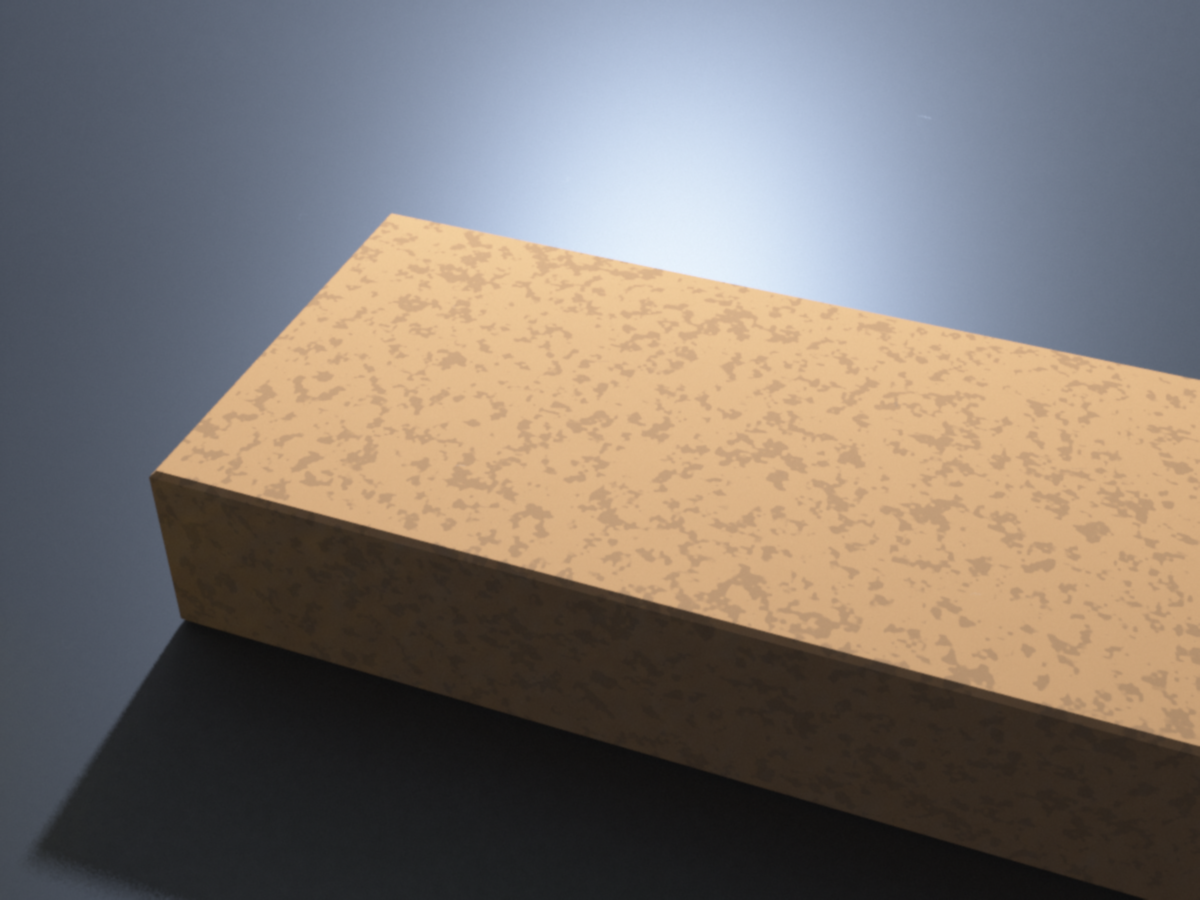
How far does the camera sit from pixel <448, 210>? Use m. A rough figure will do. 0.31
I'd like to know the distance between pixel <703, 271> and pixel <119, 190>. Use m. A rough figure will do. 0.13
In three-dimensional space, how far apart are pixel <523, 383> and pixel <448, 210>? Use m. A rough figure will do. 0.11
What's the distance from my viewpoint to pixel <927, 744>? Use m. A rough figure will do. 0.18
Is it more than 0.59 metres from the camera to pixel <119, 190>? (yes/no) No.
Note to self: check how much farther pixel <874, 273> is from the camera than pixel <642, 718>. Use m. A rough figure will do. 0.10
